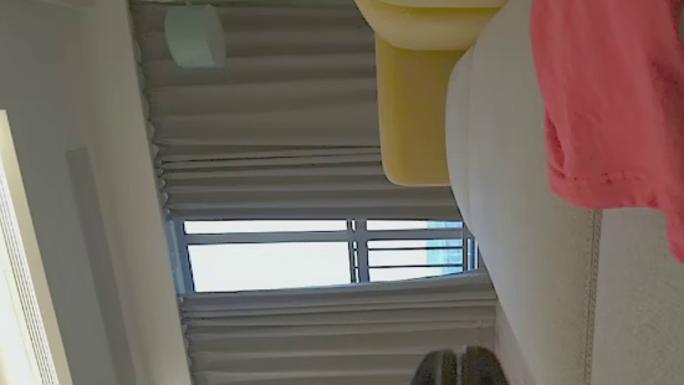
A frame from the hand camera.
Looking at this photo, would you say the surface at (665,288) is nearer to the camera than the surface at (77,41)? yes
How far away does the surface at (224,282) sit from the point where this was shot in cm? approx. 423 cm
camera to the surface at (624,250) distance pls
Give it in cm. approx. 31 cm
